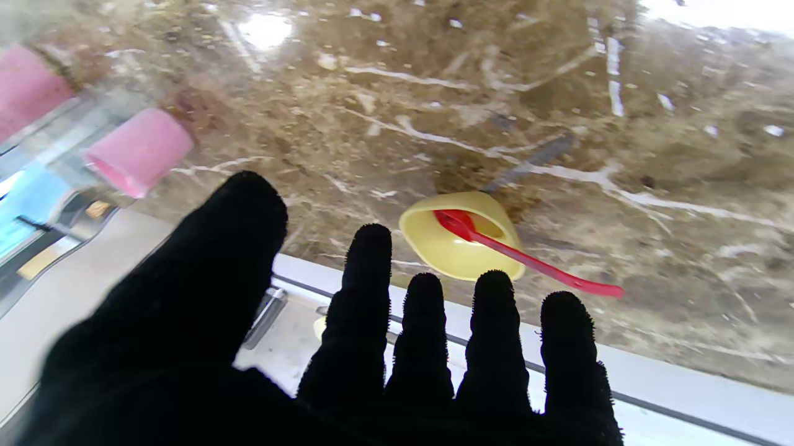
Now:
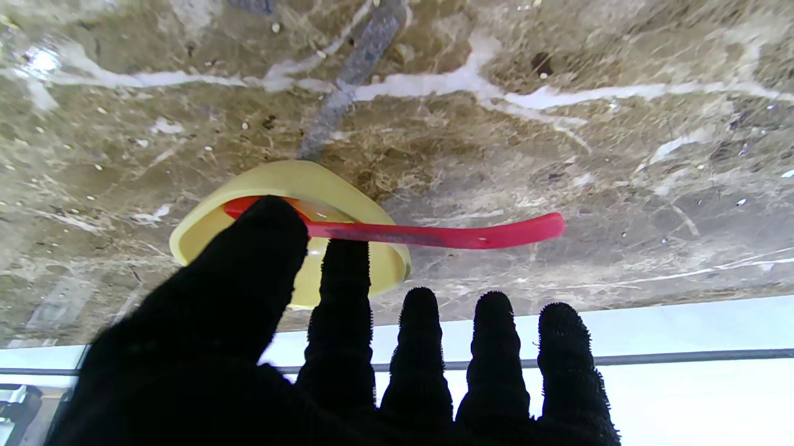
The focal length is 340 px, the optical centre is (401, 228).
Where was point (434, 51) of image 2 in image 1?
[584, 161]
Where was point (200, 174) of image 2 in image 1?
[424, 182]
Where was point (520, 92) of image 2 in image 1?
[630, 192]
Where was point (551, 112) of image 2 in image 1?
[648, 207]
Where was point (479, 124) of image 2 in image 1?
[599, 201]
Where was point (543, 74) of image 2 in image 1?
[647, 187]
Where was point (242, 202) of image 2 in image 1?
[455, 208]
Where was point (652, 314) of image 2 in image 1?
[711, 382]
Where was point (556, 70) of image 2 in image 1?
[656, 187]
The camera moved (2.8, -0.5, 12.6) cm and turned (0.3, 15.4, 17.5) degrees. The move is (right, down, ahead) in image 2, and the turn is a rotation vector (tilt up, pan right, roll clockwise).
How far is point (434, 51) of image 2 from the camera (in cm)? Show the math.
Same point in image 1: (584, 161)
Lens distortion: small
Without the rotation = (584, 161) rotated by (-0.3, -15.4, -17.5) degrees = (455, 135)
Parallax in y = 135 - 51 = 84 px
Pixels from centre = 135 - 228 = -93 px
Depth = (focal length · move down - pixels from centre · move ahead) / parallax = (340 · (-0.5) - (-93) · 12.6) / 84 = (-170 - (-1171.8)) / 84 = 1001.8 / 84 = 11.9 cm
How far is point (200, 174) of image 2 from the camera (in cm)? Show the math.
Same point in image 1: (424, 182)
Lens distortion: small
Without the rotation = (424, 182) rotated by (-0.3, -15.4, -17.5) degrees = (318, 192)
Parallax in x = 318 - 200 = 118 px
Pixels from centre = 318 - 401 = -83 px
Depth = (focal length · move right - pixels from centre · move ahead) / parallax = (340 · 2.8 - (-83) · 12.6) / 118 = (952 - (-1045.8)) / 118 = 1997.8 / 118 = 16.9 cm
